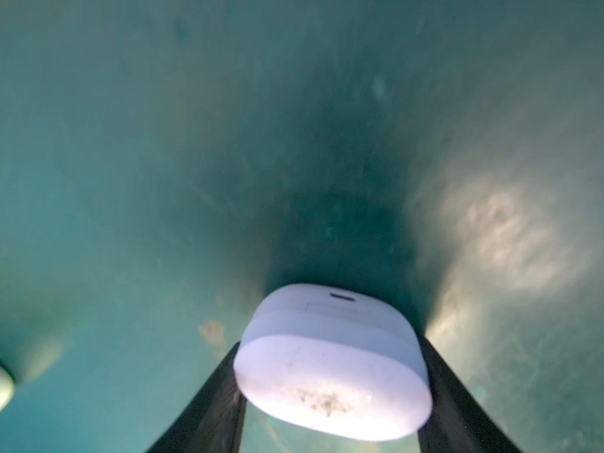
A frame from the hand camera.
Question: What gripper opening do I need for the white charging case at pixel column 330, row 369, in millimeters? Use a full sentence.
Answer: To grasp the white charging case at pixel column 330, row 369, the gripper must open about 52 millimeters.

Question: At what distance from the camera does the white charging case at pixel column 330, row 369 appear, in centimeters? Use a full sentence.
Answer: The distance from the camera to the white charging case at pixel column 330, row 369 is 6.5 centimeters.

